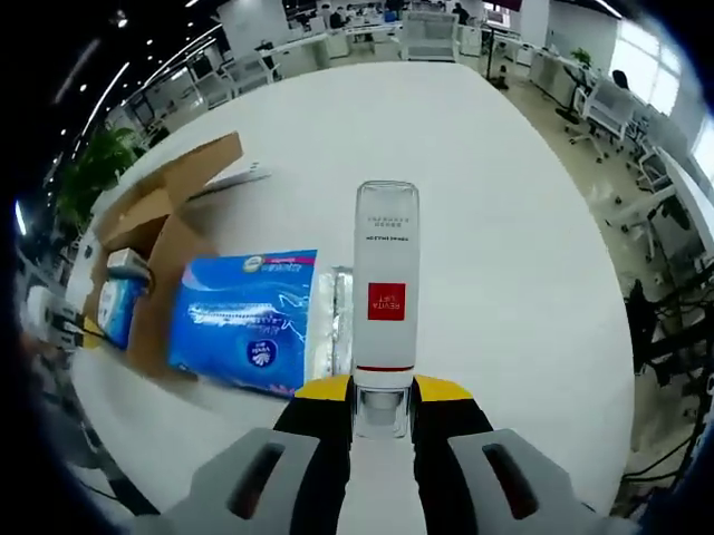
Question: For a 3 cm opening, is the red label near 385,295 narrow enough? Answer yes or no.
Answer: yes

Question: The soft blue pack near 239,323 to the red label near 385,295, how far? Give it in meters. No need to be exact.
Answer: 0.10 m

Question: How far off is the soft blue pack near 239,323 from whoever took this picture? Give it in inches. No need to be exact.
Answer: 5 in

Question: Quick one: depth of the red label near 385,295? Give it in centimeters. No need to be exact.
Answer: 9 cm

